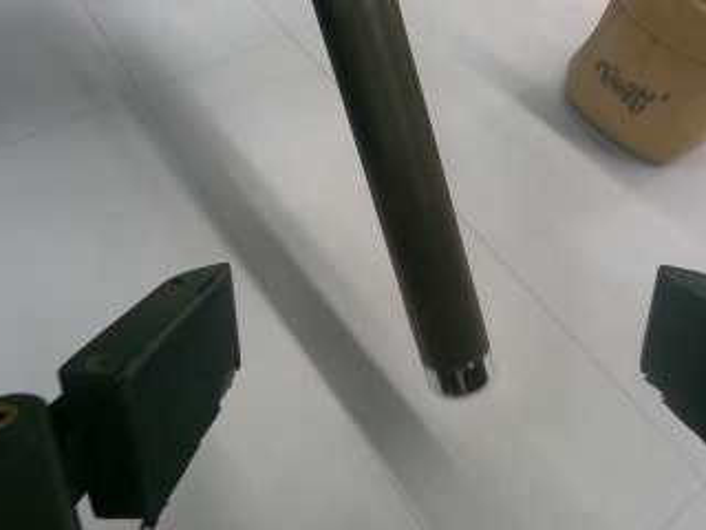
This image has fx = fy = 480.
I'm wondering how far the spot at (318,453) is from the long round handle at (404,199). Use cm. 10.7 centimeters
how far away is the long round handle at (404,199) from the camera in this shot
Use cm. 11.2 centimeters
Going by depth from the camera, is the spot at (67,411) the nearer one relative to the spot at (184,497)? Yes
the depth at the spot at (484,365) (cm)? 12.1 centimeters
Could you estimate how far the spot at (318,453) is from the camera (cm)? 17.4 centimeters
